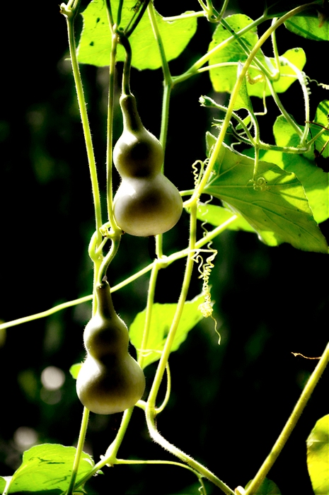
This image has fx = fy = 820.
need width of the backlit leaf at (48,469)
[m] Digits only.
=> 0.062
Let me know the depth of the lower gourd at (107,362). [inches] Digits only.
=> 29.6
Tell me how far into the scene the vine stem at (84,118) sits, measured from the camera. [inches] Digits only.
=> 32.6
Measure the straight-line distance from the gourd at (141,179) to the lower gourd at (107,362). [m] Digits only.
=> 0.171
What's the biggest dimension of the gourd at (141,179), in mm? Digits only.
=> 125
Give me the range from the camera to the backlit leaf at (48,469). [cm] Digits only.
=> 99.2
